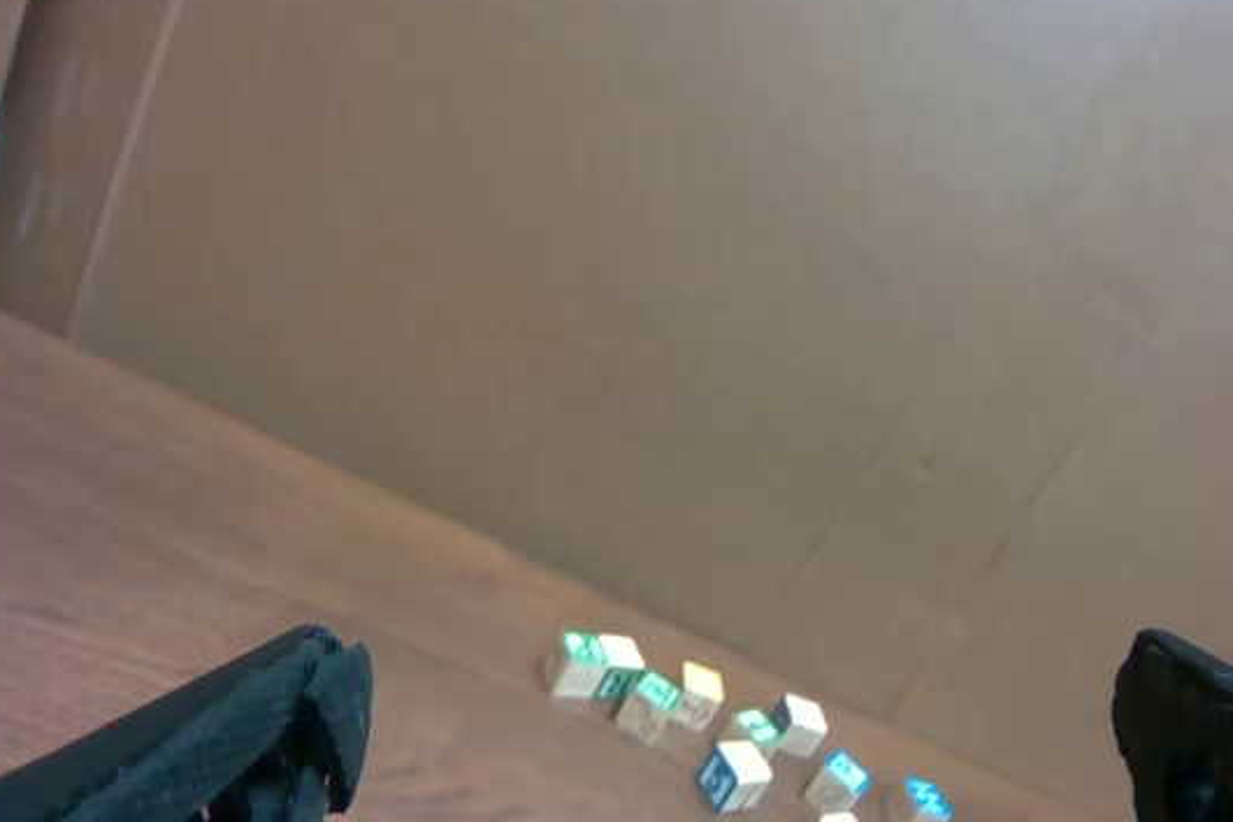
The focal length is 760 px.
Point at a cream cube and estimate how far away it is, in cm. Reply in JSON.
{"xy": [700, 702], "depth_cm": 52.3}
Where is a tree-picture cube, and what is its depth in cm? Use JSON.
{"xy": [649, 707], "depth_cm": 49.2}
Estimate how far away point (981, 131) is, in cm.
56.2
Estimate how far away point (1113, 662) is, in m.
0.68
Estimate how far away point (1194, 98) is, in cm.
55.4
